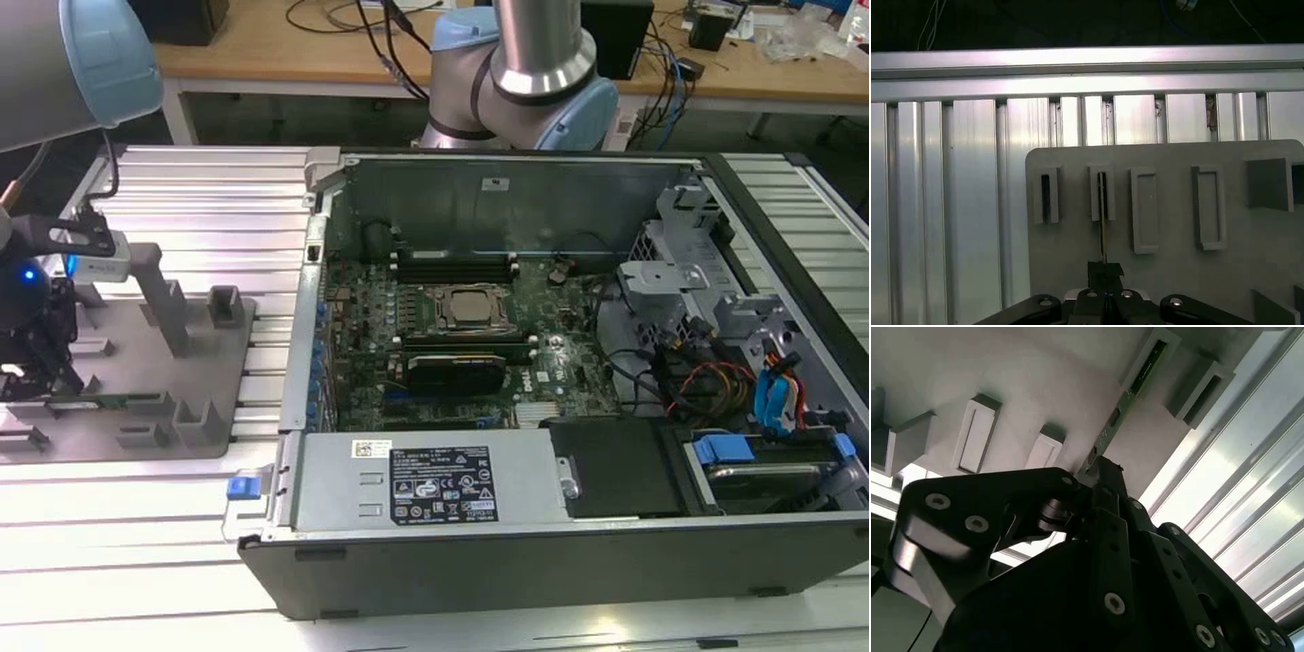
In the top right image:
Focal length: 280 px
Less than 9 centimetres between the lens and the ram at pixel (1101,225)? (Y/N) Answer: N
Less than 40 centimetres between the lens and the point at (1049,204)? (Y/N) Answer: Y
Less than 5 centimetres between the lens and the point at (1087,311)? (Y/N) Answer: N
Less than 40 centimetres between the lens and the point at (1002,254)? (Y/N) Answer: Y
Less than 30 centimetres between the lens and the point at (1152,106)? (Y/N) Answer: Y
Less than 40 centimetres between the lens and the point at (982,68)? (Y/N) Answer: Y
